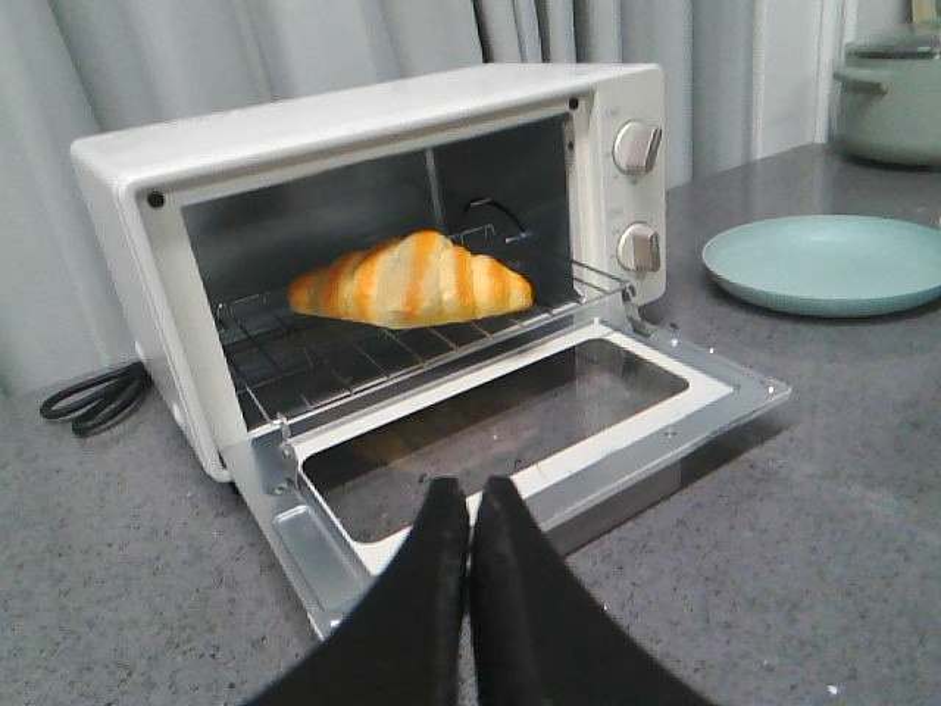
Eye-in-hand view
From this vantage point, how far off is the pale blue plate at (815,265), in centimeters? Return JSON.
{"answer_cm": 64}

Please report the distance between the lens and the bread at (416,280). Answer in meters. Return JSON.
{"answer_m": 0.42}

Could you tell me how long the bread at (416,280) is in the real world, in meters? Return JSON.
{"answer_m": 0.14}

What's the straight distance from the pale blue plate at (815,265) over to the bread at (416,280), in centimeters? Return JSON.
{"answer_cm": 39}

